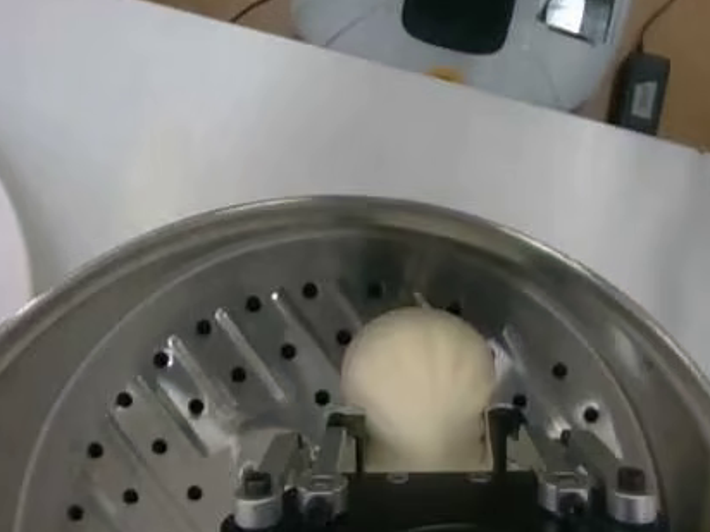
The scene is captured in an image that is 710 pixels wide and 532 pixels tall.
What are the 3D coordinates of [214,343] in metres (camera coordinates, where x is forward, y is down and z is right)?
(0.248, 0.033, -0.060)

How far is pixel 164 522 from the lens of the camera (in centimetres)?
24.9

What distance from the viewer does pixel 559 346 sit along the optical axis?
24.0 cm

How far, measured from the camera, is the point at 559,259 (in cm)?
17.1

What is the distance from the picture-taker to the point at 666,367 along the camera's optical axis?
0.17 metres

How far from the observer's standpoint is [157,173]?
39.3 centimetres

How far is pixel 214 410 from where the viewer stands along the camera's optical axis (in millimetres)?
248

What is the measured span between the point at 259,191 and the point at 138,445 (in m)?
0.19

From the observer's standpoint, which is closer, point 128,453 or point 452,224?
point 452,224

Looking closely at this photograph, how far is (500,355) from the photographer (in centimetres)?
24.5

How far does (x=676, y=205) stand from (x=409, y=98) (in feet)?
0.67

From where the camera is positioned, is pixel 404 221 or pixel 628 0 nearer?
pixel 404 221

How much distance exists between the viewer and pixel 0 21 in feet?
1.30

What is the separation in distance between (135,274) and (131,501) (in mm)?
119

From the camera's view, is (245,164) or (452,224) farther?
(245,164)

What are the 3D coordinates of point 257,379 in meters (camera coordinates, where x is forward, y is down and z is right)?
(0.248, 0.049, -0.042)

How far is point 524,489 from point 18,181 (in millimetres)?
380

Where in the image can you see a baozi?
[416,384]
